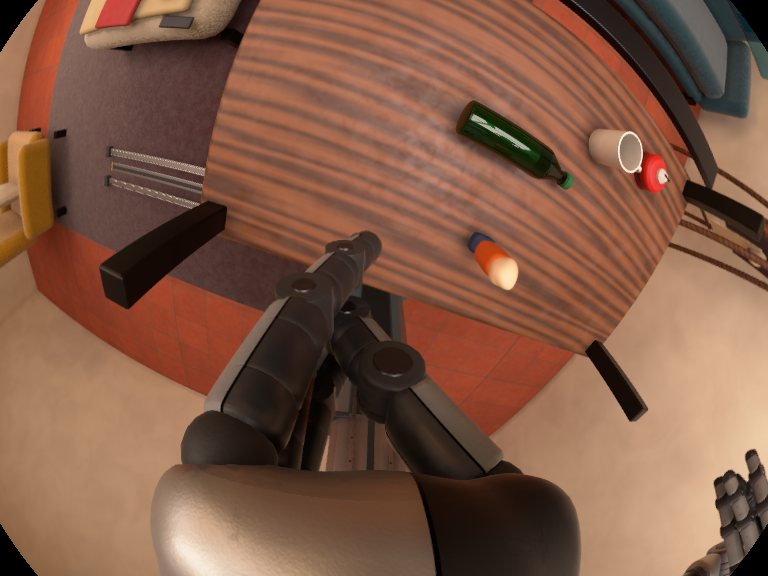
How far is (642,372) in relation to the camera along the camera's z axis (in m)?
1.171

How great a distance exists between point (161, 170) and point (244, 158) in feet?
4.140

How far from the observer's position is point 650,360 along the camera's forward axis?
1.138 meters

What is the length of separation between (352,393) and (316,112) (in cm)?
62.5

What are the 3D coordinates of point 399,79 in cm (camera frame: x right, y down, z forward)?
(2.6, -34.3, 35.5)

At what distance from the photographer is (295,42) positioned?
1.014 ft

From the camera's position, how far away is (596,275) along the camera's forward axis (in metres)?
0.546

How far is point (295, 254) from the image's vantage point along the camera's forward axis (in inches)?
20.40

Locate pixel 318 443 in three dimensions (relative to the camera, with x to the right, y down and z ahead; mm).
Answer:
(-23, 54, 82)

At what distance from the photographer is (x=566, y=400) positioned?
68.84 inches

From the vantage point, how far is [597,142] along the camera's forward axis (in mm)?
357

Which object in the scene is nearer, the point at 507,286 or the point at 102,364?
the point at 507,286

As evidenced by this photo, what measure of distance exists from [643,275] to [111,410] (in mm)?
3580

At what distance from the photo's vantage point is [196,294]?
151.1 centimetres

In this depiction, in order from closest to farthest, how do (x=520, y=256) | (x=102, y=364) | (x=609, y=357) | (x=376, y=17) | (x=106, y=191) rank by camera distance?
(x=376, y=17), (x=520, y=256), (x=609, y=357), (x=106, y=191), (x=102, y=364)

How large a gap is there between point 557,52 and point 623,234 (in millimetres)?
455

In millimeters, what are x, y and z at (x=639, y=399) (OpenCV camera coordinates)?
(681, 297, 450)

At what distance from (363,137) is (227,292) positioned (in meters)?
1.444

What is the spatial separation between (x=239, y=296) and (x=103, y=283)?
1382mm

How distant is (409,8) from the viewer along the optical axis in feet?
0.919

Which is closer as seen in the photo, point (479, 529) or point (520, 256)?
point (479, 529)

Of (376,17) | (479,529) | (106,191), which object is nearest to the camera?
(479,529)

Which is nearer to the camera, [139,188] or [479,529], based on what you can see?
[479,529]
